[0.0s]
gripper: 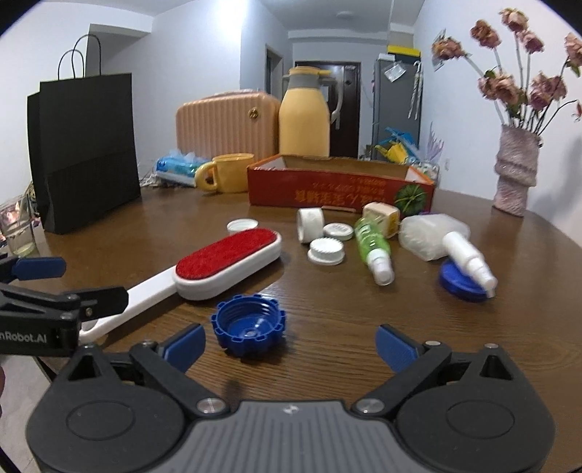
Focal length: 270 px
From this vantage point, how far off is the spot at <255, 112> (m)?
roughly 0.628 metres
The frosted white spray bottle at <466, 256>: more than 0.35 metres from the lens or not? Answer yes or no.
no
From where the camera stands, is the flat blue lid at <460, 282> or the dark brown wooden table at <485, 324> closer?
the dark brown wooden table
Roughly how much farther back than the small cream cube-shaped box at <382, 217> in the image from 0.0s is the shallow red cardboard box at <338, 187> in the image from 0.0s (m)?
roughly 0.082 metres
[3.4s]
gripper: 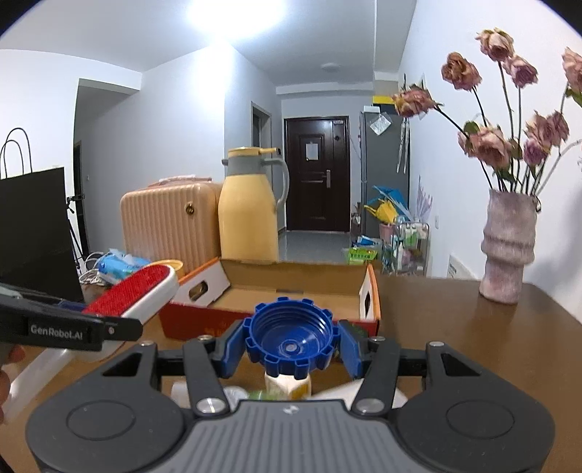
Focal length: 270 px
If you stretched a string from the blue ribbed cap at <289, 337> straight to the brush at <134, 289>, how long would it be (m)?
roughly 0.158 metres
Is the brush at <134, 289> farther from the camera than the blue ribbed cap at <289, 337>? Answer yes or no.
yes
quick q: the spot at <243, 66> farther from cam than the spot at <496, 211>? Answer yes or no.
yes
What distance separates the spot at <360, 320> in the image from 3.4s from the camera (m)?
roughly 0.315 metres
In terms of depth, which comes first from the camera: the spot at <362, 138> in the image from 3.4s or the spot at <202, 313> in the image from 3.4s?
the spot at <202, 313> in the image from 3.4s
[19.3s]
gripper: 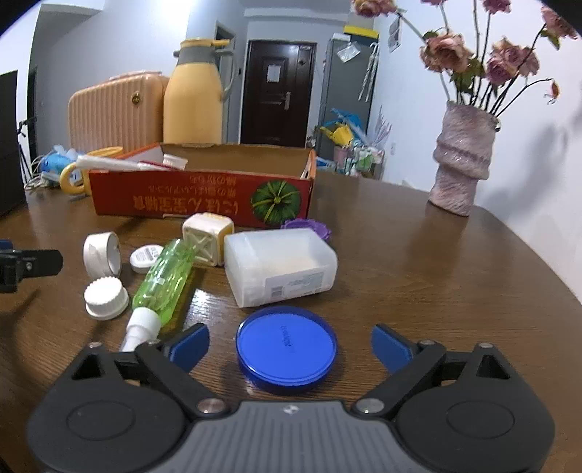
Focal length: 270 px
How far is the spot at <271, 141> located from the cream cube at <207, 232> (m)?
roughly 4.686 metres
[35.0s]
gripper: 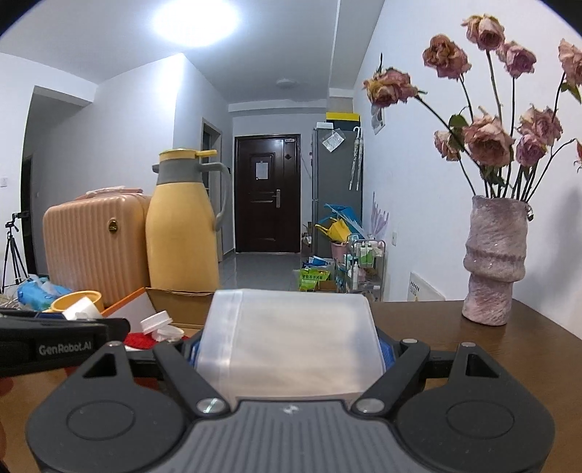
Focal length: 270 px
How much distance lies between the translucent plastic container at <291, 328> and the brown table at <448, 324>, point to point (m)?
roughly 0.445 metres
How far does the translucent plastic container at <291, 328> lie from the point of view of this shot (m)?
roughly 0.112 metres
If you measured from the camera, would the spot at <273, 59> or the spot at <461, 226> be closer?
the spot at <461, 226>
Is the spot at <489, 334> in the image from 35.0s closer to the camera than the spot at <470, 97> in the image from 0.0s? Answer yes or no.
yes
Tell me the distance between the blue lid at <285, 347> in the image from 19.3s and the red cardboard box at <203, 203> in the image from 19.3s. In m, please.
roughly 0.224 metres
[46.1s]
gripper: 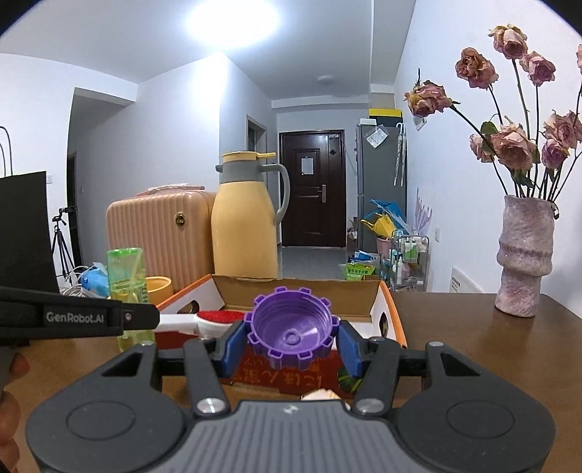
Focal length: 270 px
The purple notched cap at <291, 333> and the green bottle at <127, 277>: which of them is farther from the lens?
the green bottle
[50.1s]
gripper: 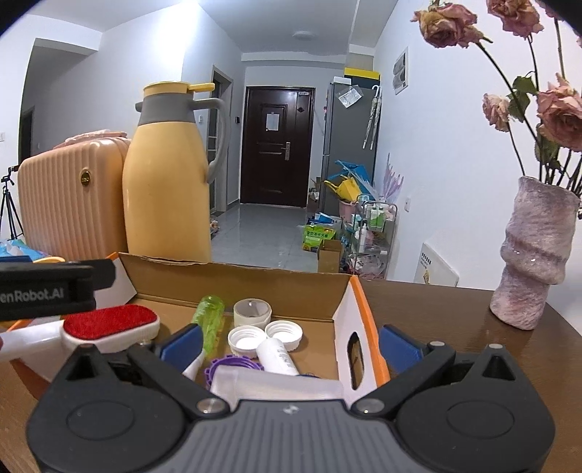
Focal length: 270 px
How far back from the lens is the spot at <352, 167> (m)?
roughly 2.445 metres
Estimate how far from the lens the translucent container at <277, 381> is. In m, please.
roughly 0.157 metres
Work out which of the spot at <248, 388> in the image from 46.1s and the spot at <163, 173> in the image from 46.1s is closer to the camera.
the spot at <248, 388> in the image from 46.1s
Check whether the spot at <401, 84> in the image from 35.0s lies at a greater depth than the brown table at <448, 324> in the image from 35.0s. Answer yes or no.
no
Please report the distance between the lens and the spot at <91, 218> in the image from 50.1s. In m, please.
roughly 0.339 metres
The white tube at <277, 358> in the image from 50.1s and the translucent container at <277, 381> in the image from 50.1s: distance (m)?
roughly 0.080 metres
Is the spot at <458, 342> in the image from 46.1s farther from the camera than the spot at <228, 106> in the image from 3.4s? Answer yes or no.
no
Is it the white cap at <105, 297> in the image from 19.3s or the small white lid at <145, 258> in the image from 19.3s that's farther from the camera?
the small white lid
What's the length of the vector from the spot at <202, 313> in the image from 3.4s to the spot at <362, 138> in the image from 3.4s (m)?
roughly 2.973 metres
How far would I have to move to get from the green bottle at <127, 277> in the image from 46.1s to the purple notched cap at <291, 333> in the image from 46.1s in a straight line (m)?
roughly 0.125 metres
